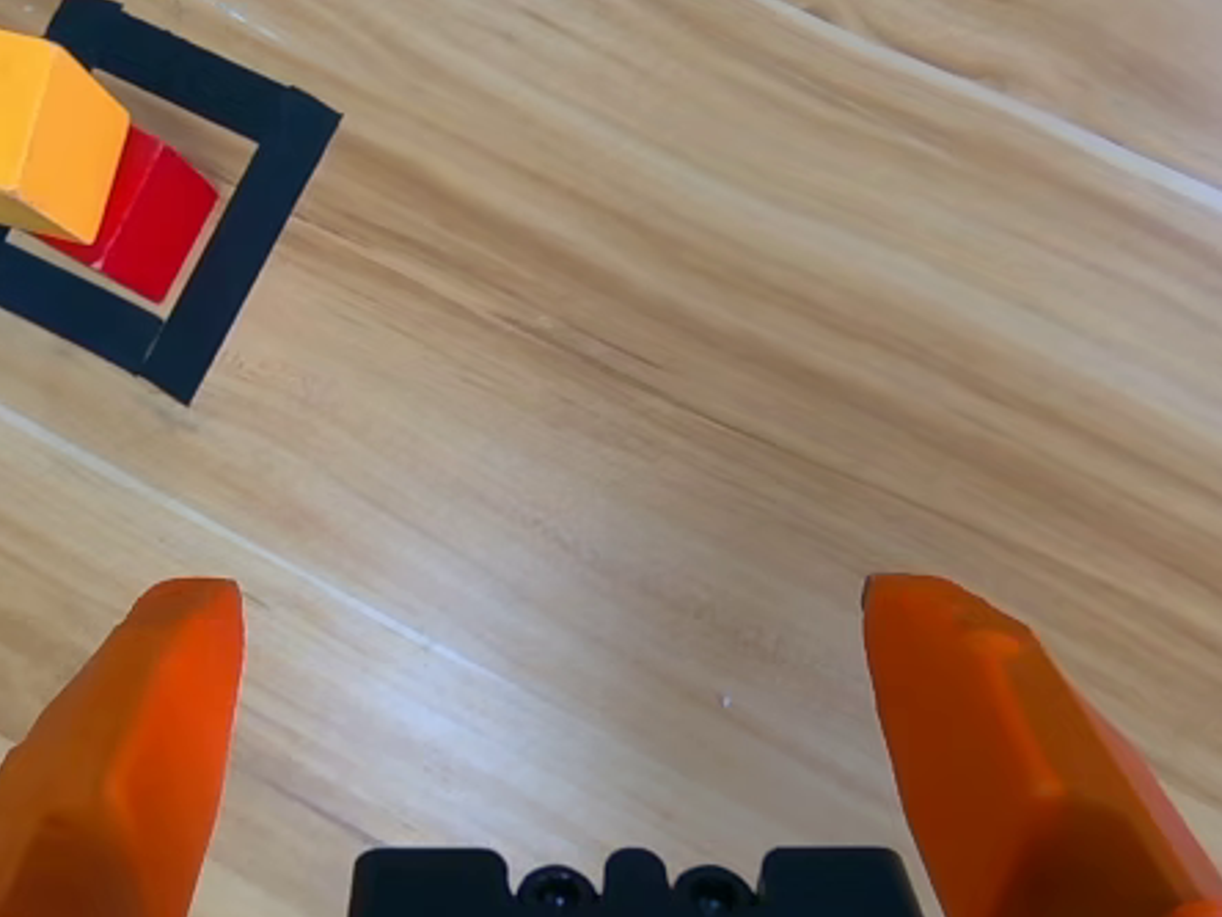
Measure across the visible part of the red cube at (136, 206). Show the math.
Actual span ~ 4.0 cm
Endpoints: (100, 270), (170, 149)
Span in pixels = sqrt((170 - 100)**2 + (270 - 149)**2) = 140 px
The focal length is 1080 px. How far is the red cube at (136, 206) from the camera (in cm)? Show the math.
Depth = focal length * actual span / span in pixels = 1080 * 4.0 / 140 = 30.9 cm
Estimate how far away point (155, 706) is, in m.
0.110
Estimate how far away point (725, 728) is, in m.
0.315
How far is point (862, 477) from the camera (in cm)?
31.3
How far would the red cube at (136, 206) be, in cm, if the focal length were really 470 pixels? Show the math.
Depth = focal length * actual span / span in pixels = 470 * 4.0 / 140 = 13.4 cm
